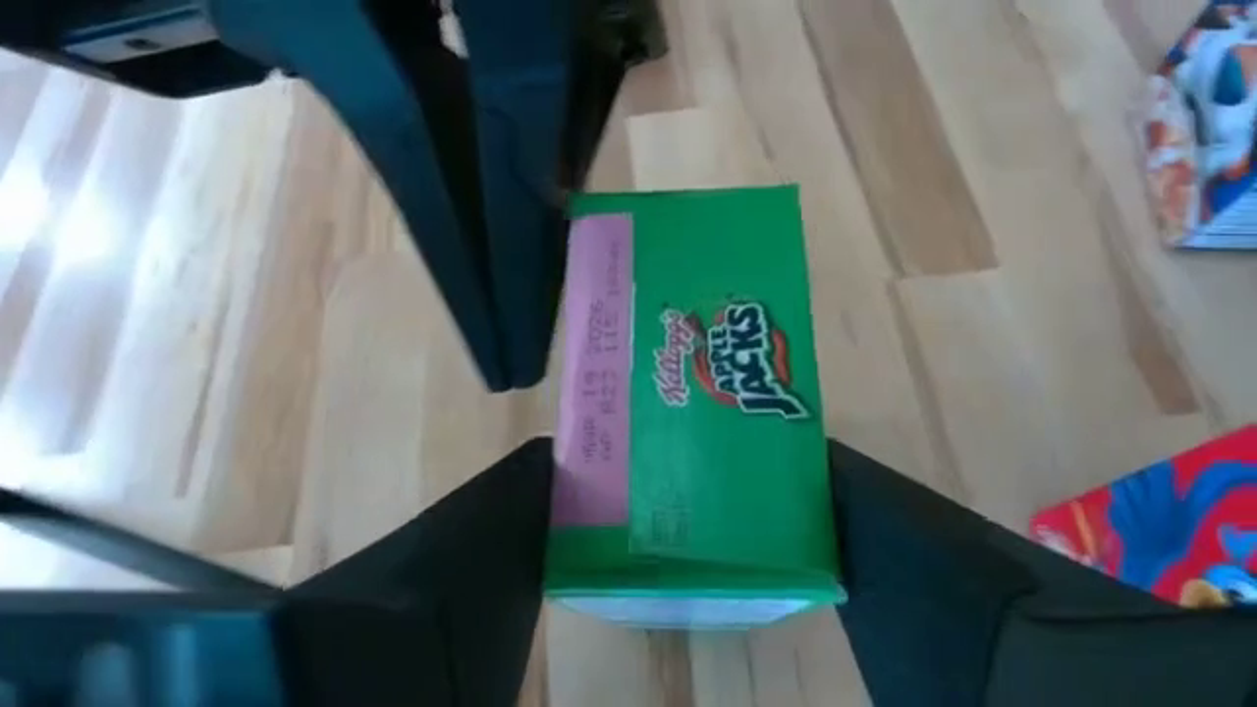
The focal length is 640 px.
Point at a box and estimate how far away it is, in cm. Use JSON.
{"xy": [692, 511], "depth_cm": 9.0}
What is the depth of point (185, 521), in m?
0.226
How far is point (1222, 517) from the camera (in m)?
0.128
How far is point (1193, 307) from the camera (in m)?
0.219
